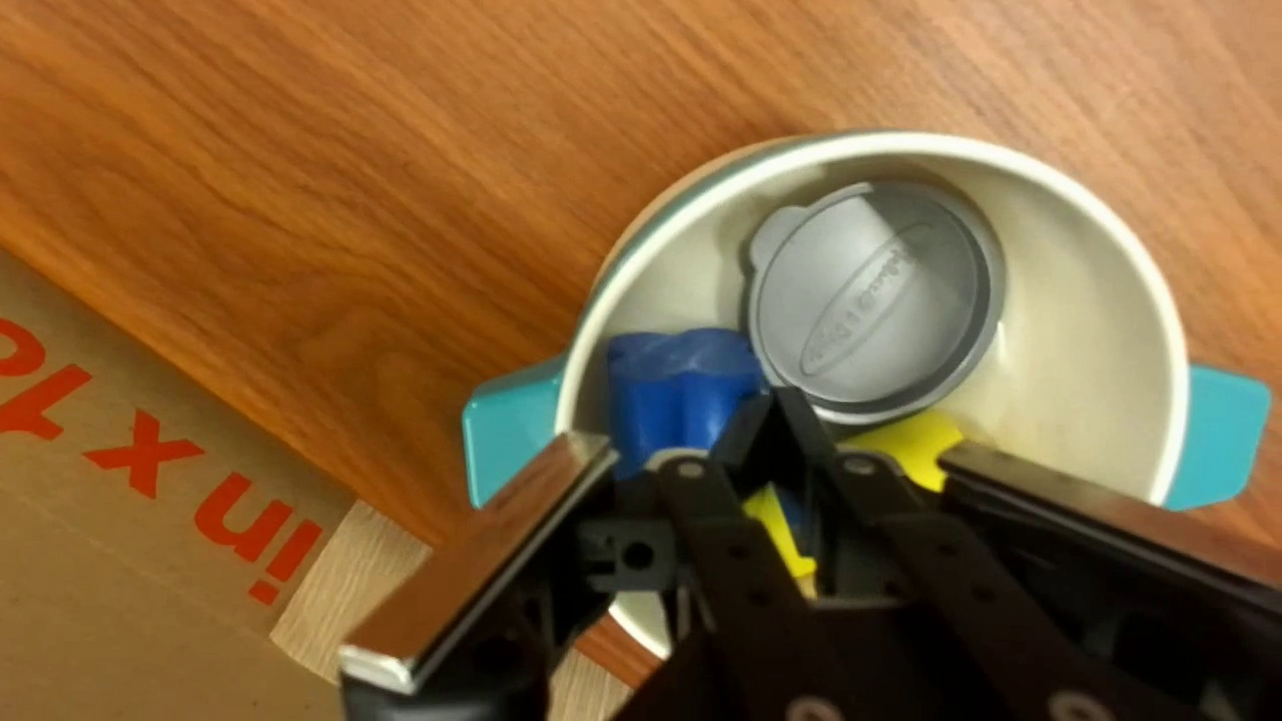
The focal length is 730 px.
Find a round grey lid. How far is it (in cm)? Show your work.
Location: (878, 271)
Edge pixels: (840, 190), (913, 411)
Apparent span = √((913 - 840)² + (411 - 190)²) = 233 px
True span ≈ 6.2 cm
Distance = focal length · true span / apparent span = 730 · 6.2 / 233 = 19.4 cm
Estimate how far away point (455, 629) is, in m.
0.087
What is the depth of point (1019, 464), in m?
0.127
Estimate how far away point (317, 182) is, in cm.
18.9
